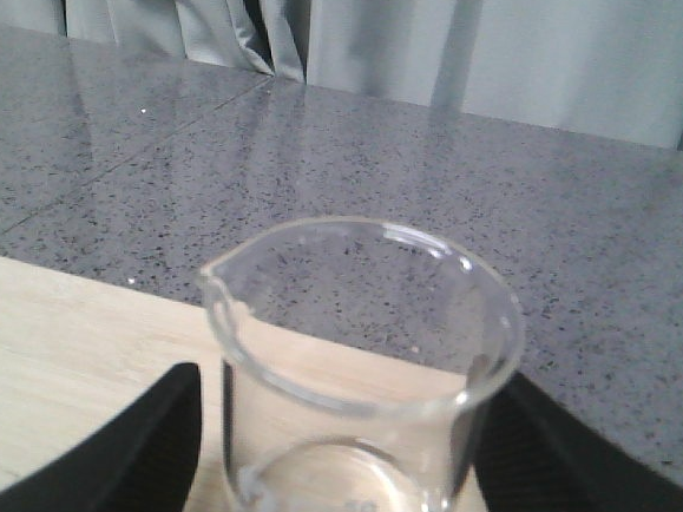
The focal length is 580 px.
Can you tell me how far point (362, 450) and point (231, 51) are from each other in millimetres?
438

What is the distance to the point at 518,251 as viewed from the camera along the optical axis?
26.9cm

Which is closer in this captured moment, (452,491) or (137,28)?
(452,491)

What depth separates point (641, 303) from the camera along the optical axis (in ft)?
0.79

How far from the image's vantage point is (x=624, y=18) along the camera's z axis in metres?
0.40

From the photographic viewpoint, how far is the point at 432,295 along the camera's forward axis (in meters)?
0.23

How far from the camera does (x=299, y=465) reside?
126 millimetres

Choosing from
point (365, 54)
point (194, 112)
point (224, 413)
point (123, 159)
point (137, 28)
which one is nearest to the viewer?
point (224, 413)

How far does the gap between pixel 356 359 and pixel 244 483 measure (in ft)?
0.17

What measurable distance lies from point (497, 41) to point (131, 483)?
1.476 feet

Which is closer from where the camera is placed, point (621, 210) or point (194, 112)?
point (621, 210)

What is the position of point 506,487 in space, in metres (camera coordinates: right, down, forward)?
(0.028, 0.040, 0.101)

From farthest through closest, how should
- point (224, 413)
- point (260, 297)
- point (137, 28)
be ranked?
1. point (137, 28)
2. point (224, 413)
3. point (260, 297)

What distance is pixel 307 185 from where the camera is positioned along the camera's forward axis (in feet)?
1.01

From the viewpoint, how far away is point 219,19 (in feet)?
1.55

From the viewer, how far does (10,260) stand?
19.0cm

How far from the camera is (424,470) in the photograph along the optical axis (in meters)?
0.12

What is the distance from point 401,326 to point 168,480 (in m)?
0.13

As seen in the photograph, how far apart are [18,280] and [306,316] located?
0.09 metres

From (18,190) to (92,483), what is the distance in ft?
0.78

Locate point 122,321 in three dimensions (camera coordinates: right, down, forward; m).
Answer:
(-0.064, 0.019, 0.169)

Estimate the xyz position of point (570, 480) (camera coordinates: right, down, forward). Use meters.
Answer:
(0.029, 0.029, 0.075)

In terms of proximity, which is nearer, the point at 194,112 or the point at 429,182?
the point at 429,182
